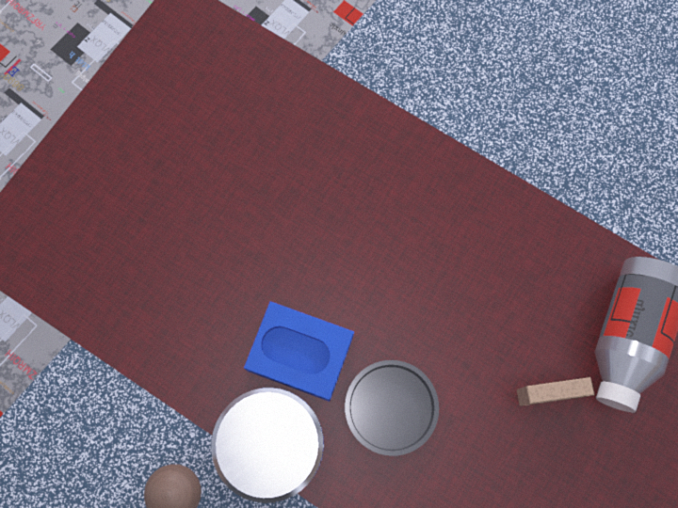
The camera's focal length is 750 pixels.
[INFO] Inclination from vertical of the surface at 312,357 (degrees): 90 deg
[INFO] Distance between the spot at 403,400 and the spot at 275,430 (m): 0.108m
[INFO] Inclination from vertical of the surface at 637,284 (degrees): 47 deg
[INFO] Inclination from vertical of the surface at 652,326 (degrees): 90 deg
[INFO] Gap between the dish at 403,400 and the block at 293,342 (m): 0.011m
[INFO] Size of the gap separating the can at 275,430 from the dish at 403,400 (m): 0.021m
